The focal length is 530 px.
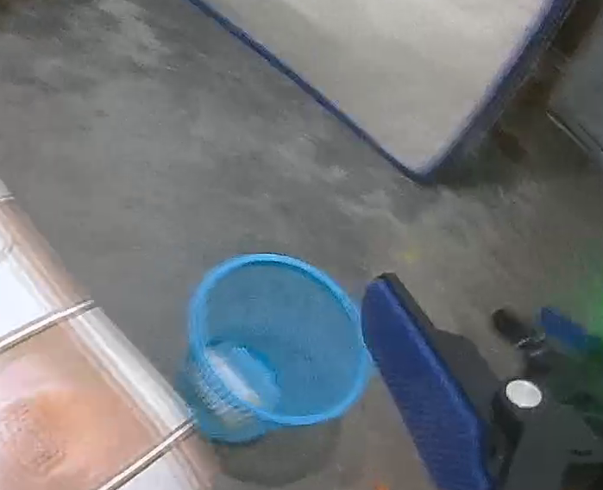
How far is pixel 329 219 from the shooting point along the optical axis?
3.887 feet

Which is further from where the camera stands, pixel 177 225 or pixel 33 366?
pixel 177 225

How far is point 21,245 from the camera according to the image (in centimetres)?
31.0

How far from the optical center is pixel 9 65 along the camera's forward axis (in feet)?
3.33

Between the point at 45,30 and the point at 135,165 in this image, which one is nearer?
the point at 135,165

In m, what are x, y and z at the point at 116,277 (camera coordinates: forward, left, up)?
(0.853, 0.305, -0.059)

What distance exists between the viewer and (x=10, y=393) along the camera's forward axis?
0.25 m

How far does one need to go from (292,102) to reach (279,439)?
912mm

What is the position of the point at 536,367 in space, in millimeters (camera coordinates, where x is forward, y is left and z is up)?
(314, -154, -83)

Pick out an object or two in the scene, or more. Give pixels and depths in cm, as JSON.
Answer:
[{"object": "bin", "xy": [277, 369], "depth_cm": 84.8}, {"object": "table", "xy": [22, 391], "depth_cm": 25.5}]

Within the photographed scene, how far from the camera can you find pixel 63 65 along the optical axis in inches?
43.09

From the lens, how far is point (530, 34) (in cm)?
111.2

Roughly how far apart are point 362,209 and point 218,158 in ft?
1.19

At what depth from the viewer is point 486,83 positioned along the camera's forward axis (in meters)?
1.22

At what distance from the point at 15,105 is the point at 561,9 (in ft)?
4.16

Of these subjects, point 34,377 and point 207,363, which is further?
point 207,363

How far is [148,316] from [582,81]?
226.3 cm

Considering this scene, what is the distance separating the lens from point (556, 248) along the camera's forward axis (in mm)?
1588
